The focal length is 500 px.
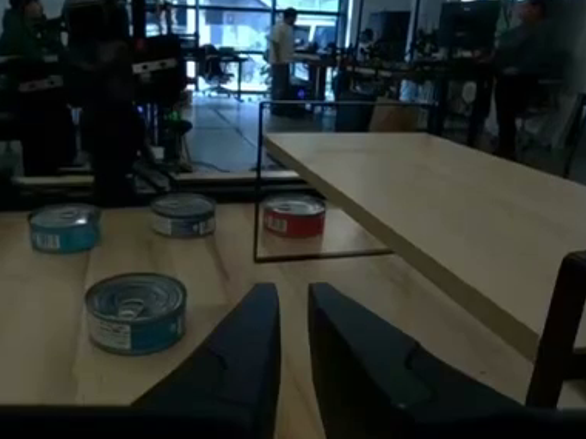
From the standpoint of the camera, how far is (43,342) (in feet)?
1.283

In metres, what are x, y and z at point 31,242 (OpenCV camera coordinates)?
(-0.319, 0.028, 0.580)

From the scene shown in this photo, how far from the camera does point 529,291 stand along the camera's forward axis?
217 millimetres

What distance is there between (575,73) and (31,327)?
330.9 centimetres

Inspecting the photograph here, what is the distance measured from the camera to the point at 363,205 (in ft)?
1.025

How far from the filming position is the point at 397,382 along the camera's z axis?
66 millimetres

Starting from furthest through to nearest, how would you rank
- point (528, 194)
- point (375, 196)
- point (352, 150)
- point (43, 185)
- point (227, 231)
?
point (43, 185) > point (227, 231) > point (352, 150) > point (528, 194) > point (375, 196)

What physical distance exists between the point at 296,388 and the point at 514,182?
226 mm

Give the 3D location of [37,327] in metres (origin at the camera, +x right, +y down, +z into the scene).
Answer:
(-0.221, 0.094, 0.412)

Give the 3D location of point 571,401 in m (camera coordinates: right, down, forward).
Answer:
(0.200, 0.132, 0.381)

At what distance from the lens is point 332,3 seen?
421.0 cm

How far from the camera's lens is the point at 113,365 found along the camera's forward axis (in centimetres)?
37.2

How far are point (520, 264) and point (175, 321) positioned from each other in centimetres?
26.7

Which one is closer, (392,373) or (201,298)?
(392,373)

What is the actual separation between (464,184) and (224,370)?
1.137ft

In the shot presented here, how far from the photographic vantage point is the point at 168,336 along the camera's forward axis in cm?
40.1

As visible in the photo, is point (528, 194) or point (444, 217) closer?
point (444, 217)

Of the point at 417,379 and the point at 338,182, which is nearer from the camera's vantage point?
the point at 417,379

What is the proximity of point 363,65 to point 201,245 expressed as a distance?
3602mm

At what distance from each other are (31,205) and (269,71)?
11.750 ft

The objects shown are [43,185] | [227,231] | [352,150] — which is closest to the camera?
[352,150]

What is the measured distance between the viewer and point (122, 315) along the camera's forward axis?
0.408 metres

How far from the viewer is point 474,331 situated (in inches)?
18.19
